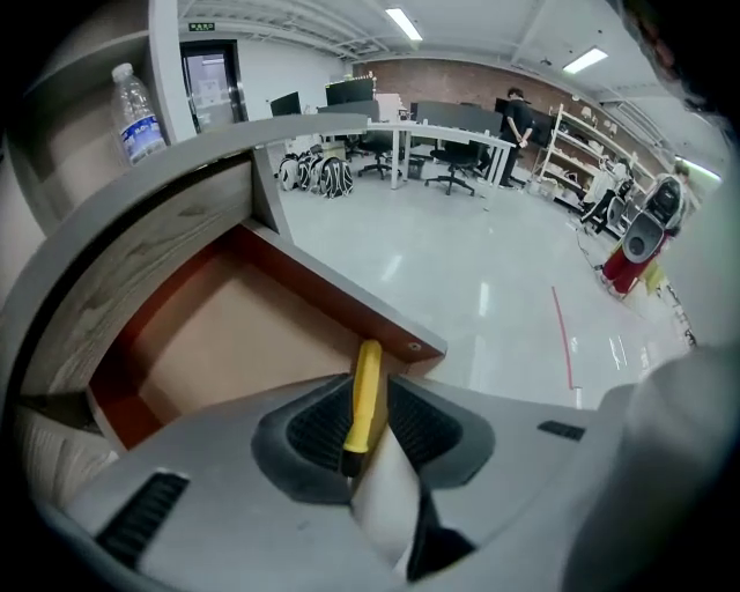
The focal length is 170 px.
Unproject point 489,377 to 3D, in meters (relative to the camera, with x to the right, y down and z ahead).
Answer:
(0.547, 0.395, 0.657)

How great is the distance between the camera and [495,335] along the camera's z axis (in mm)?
781

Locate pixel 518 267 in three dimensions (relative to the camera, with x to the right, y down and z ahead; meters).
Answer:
(1.149, -0.186, 1.101)

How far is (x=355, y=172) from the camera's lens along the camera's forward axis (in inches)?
95.10

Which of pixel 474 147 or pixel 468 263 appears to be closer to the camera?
pixel 468 263

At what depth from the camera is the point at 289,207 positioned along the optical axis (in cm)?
169.4

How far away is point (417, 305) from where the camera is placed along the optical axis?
0.906 m

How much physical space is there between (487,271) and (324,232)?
126.5 centimetres

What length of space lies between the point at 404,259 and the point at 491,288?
23.82 inches

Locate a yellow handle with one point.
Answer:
(365, 393)

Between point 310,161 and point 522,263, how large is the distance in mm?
2429

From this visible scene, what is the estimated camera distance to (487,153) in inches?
91.75

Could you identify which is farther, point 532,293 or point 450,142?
point 450,142

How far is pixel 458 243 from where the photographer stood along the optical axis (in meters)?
1.263

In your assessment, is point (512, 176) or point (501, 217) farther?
point (512, 176)

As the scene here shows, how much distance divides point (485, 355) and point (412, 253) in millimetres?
774

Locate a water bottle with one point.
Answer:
[138,112]

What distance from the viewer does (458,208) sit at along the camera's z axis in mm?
1662

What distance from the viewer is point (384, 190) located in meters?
1.939
